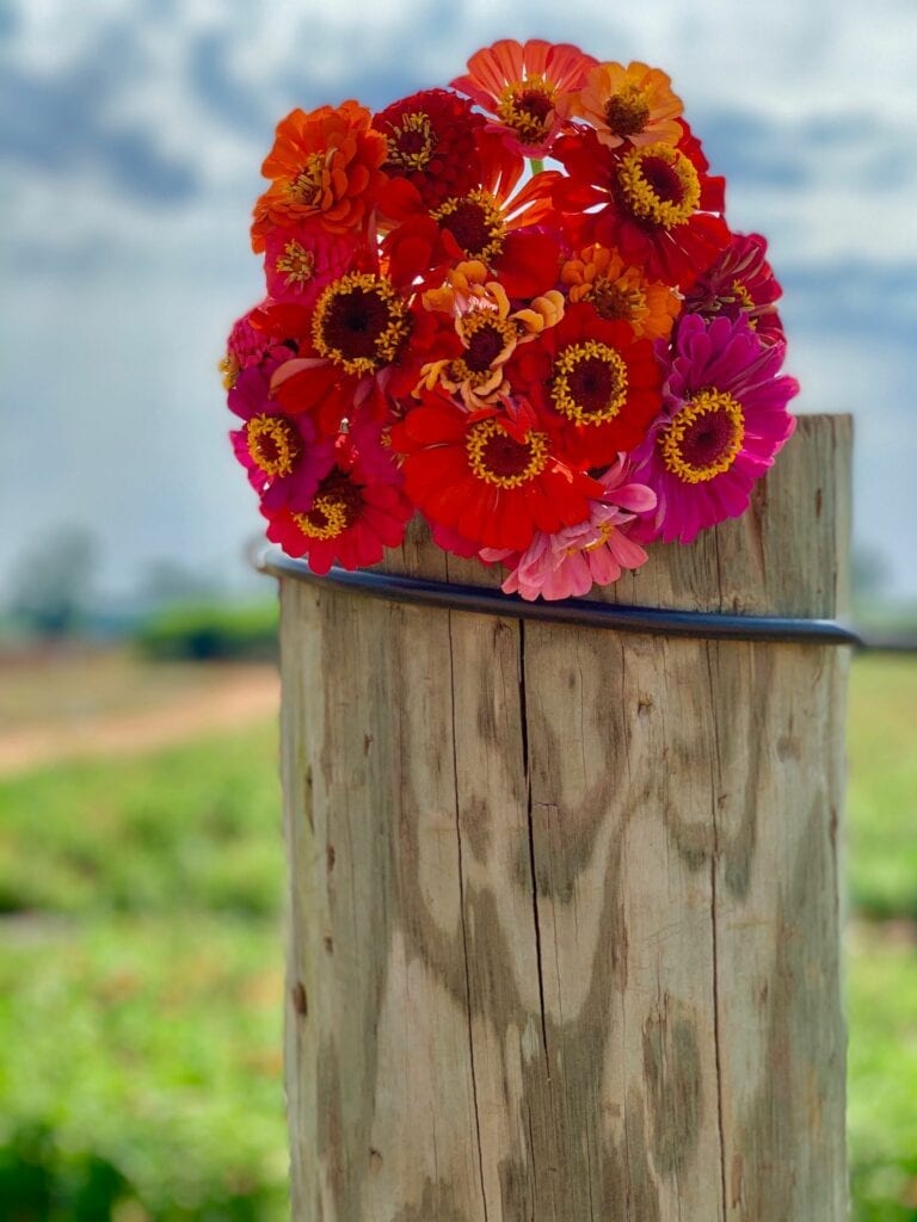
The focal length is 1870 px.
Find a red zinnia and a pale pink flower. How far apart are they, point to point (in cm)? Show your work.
Red zinnia: at (490, 474), depth ≈ 55.1 cm
Pale pink flower: at (582, 545), depth ≈ 55.8 cm
Offset in the image plane ≈ 3.5 cm
Depth offset = 55.8 − 55.1 = 0.7 cm
Straight-line distance = √(offset in the image plane² + depth offset²) = √(3.5² + 0.7²) = 3.6 cm
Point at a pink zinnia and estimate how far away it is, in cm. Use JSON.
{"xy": [715, 426], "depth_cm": 55.9}
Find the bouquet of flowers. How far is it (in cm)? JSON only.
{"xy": [505, 327], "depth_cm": 54.6}
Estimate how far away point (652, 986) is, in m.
0.584
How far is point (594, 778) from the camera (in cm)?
57.5
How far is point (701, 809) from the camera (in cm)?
58.4
